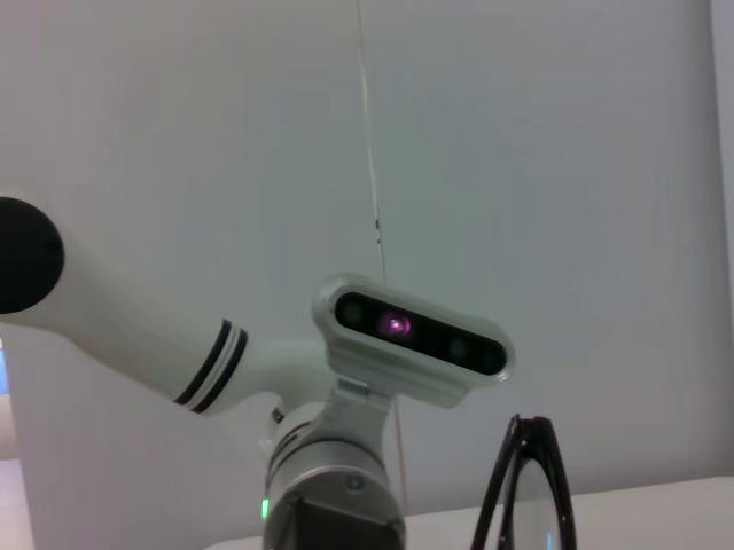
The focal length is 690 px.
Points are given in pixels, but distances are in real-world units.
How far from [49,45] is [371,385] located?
549 mm

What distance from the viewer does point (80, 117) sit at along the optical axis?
68.2cm

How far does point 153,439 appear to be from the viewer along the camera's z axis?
0.732 meters

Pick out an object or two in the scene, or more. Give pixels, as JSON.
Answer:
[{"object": "glasses", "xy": [530, 482]}]

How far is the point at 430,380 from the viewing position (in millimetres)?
295

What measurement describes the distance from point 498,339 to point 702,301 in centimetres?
56.4

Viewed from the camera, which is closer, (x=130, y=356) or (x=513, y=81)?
(x=130, y=356)

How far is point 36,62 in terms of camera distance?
0.672m

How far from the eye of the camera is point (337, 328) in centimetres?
28.1

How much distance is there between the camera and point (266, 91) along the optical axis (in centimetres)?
69.2

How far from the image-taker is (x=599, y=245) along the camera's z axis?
0.746 m

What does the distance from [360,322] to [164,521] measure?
0.563 metres

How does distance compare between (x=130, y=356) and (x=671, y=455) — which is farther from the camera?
(x=671, y=455)

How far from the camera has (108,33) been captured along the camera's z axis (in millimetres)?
673

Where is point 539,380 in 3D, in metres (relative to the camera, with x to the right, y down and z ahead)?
(0.179, 0.114, 0.758)

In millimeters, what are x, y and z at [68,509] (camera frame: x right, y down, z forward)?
(-321, 244, 735)

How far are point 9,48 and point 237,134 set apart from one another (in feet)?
0.742

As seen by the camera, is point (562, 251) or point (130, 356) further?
point (562, 251)
